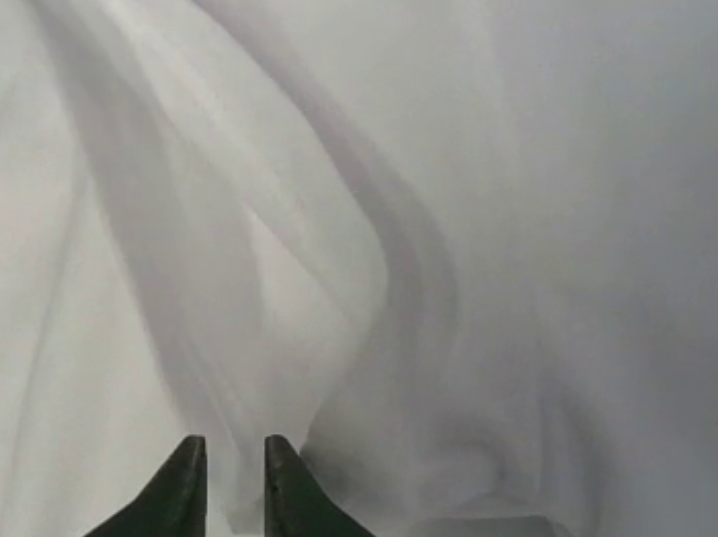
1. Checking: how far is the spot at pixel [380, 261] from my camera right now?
7 inches.
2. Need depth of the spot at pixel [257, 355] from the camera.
7 inches.
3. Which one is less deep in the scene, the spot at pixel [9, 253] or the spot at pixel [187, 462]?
The spot at pixel [187, 462].
